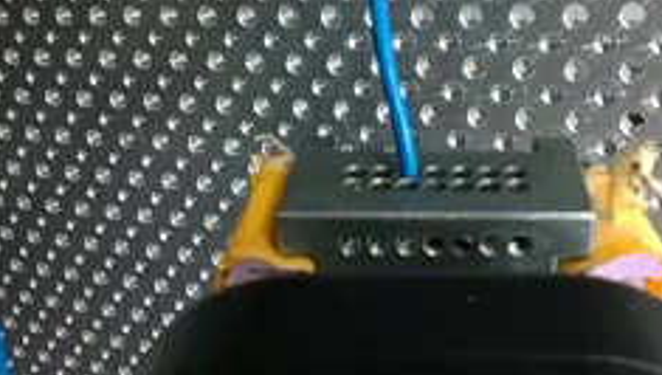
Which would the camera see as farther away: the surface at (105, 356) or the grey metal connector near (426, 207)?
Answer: surface at (105, 356)
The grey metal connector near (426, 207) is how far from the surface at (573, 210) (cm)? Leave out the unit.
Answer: 2.0
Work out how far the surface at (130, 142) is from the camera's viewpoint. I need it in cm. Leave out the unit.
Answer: 42.6
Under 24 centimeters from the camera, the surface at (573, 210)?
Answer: yep
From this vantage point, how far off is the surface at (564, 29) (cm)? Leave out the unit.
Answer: 29.7
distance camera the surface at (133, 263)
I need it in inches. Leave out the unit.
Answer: 18.0
